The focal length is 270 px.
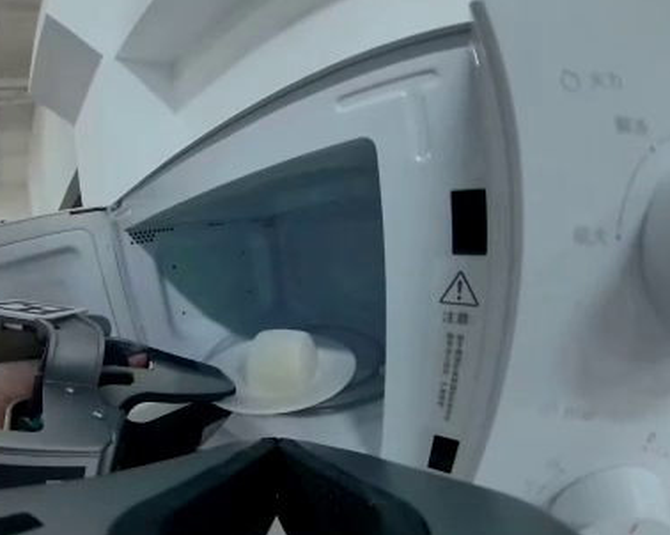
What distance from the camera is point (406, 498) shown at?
59mm

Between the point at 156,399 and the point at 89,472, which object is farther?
the point at 156,399

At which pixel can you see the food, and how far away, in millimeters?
(282, 364), 215 millimeters

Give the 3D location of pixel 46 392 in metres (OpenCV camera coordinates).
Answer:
(-0.145, 0.060, 0.079)

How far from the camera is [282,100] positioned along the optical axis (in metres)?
0.113

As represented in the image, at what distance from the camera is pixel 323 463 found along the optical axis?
7.9 cm

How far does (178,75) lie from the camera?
558 mm

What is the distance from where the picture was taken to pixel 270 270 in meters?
0.439

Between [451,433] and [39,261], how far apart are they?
0.351 meters

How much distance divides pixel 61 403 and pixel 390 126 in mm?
197

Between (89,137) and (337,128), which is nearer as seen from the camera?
(337,128)

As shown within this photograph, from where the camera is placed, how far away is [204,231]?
32.7 cm

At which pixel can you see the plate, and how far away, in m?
(332, 378), 0.216 m

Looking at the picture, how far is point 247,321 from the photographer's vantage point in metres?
0.392

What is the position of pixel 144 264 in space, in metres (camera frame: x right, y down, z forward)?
(-0.208, -0.008, 0.250)

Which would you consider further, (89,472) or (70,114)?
(70,114)

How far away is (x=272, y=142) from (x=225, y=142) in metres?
0.034

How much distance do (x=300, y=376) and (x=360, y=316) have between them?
0.617 feet

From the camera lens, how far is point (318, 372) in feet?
0.727
